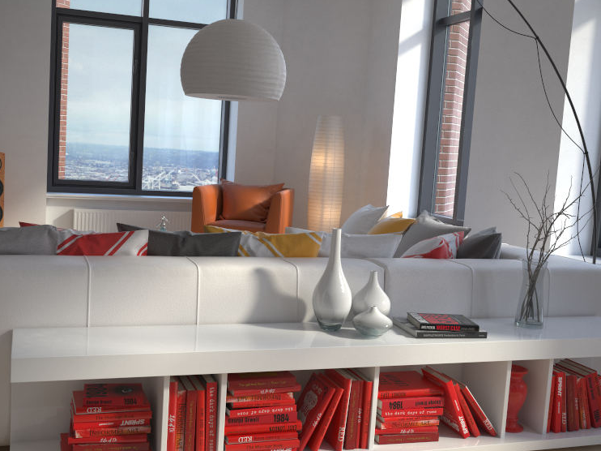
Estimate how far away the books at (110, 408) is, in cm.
257.1
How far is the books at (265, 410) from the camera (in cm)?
269.1
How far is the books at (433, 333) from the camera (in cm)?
291.3
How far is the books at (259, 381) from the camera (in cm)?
268.3
